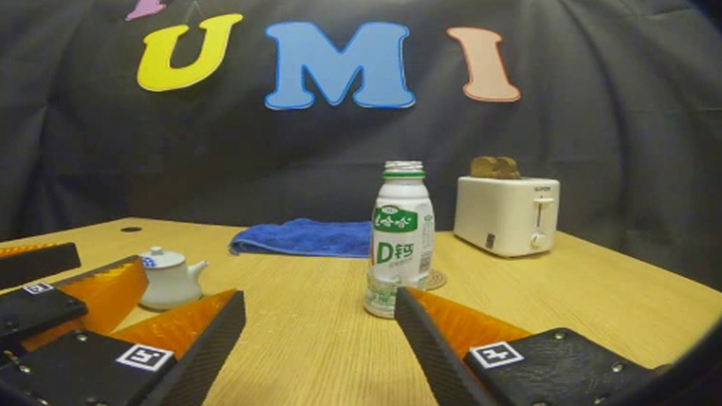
what is distance of the bottle at (402, 239) to the camera
Give it in mm. A rough figure will do. 266 millimeters
Ranking point (378, 31) and the counter at (318, 367) by distance from the camera, which comes out farther? point (378, 31)
From this vantage point, how far off is point (262, 303), in mm? A rough figure will do. 295 millimeters
